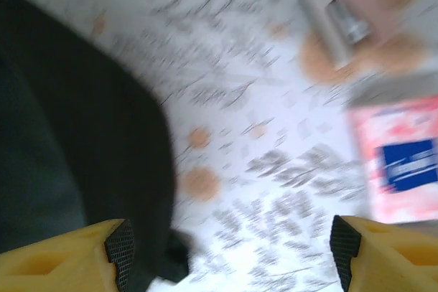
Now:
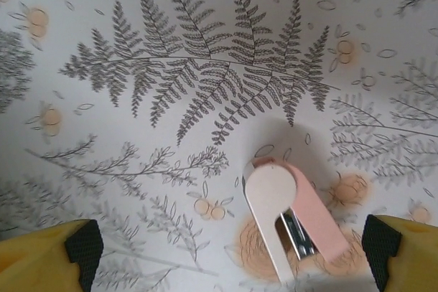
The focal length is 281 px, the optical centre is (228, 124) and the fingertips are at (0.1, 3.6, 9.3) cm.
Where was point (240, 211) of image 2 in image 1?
[300, 29]
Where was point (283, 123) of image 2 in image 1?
out of view
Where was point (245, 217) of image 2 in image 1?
[304, 34]
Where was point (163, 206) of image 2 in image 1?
[238, 35]
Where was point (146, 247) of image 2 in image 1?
[227, 71]
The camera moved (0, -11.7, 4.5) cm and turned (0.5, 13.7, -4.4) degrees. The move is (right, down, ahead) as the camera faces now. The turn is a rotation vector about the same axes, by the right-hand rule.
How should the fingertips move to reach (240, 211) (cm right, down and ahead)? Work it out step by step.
In image 1: (300, 29)
Lens distortion: small
With the camera's turn undone = (300, 29) rotated by (-0.5, -13.7, 4.4) degrees = (238, 38)
Shift in y = 38 − 211 = -173 px
Pixels from centre = 38 − 124 = -86 px
Depth = (focal length × move down − pixels from centre × move ahead) / shift = (281 × (-11.7) − (-86) × 4.5) / (-173) = (-3287.7 − (-387)) / (-173) = -2900.7 / (-173) = 16.8 cm
Right of the camera = (x − centre x) × depth / focal length = (240 − 228) × 16.8 / 281 = 0.7 cm
Down from the camera = (y − centre y) × depth / focal length = (211 − 124) × 16.8 / 281 = 5.2 cm
Offset = (right, down, depth) − fingertips = (0.7, 5.2, 16.8) − (0.1, 3.6, 9.3) = (0.6, 1.6, 7.5) cm
Would closing now pinch that exact spot? no
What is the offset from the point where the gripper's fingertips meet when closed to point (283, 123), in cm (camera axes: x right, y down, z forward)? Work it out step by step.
In image 1: out of view, so can't triangulate
Depth by eye ≈ 16.5 cm
Right of the camera = (x − centre x) × depth / focal length = (283 − 228) × 16.5 / 281 = 3.2 cm
Down from the camera = (y − centre y) × depth / focal length = (123 − 124) × 16.5 / 281 = -0.1 cm
Offset = (right, down, depth) − fingertips = (3.2, -0.1, 16.5) − (0.1, 3.6, 9.3) = (3.1, -3.7, 7.2) cm
Would closing now pinch that exact spot? no
